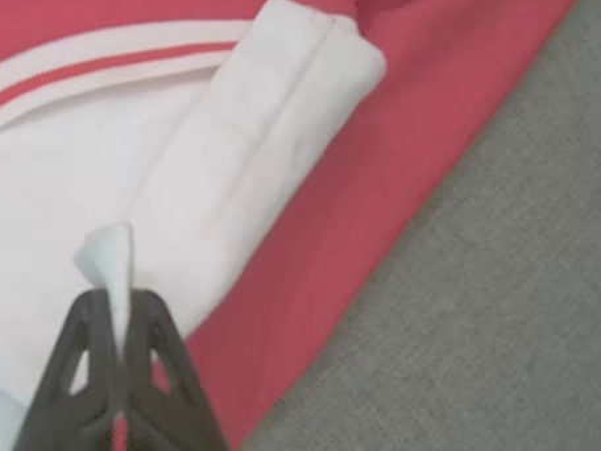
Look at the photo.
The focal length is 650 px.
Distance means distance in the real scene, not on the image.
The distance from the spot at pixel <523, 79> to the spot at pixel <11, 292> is 22.0cm.
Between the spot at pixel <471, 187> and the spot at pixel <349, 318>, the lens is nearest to the spot at pixel <349, 318>.
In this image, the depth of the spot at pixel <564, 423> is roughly 23.6cm.
